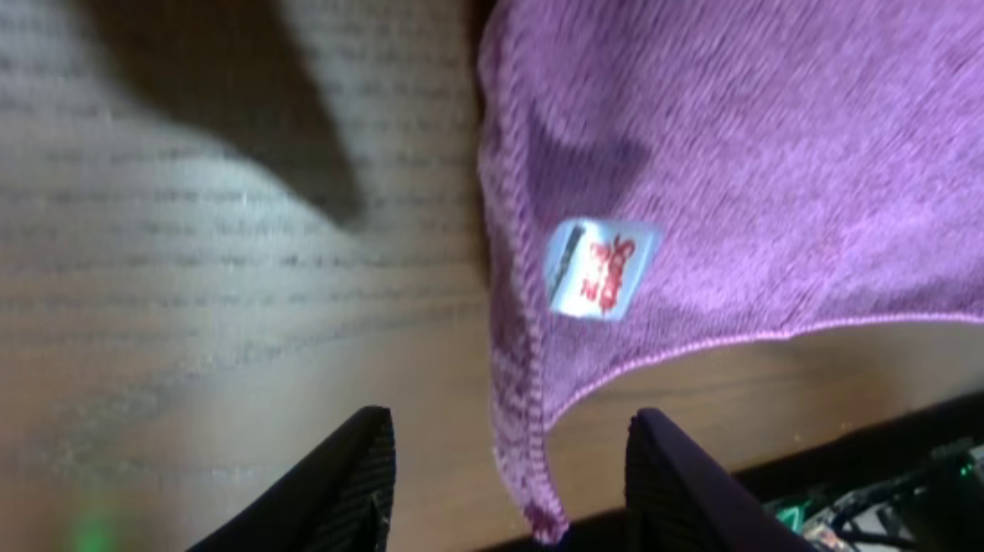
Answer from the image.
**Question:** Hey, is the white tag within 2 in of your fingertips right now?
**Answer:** yes

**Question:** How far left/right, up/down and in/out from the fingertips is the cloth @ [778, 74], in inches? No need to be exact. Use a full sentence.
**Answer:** To land the fingertips on the cloth, translate the gripper 2 in to the right, 2 in up and 1 in forward.

